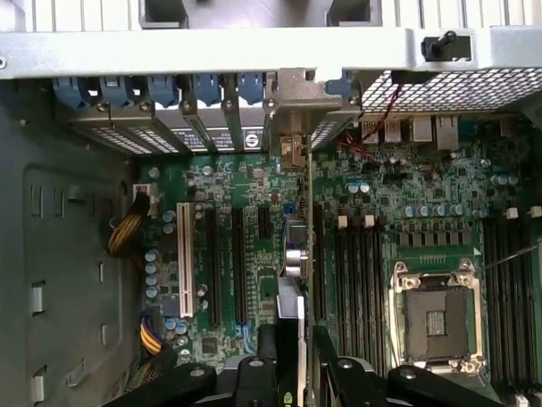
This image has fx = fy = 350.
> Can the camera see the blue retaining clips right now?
Yes.
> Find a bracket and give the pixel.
(295, 92)
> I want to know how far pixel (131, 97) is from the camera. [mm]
I'd estimate 162 mm.
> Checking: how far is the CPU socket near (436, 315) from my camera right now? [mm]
The depth is 284 mm.
